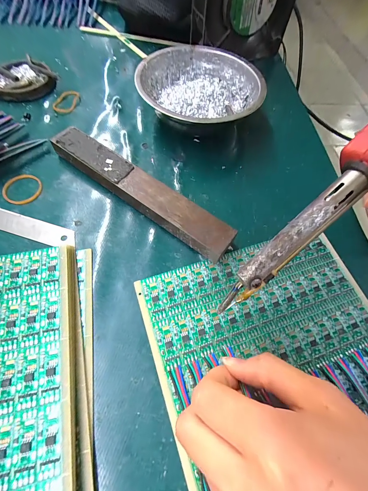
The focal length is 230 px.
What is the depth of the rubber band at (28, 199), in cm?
20.8
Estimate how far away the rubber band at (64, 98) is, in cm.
26.8
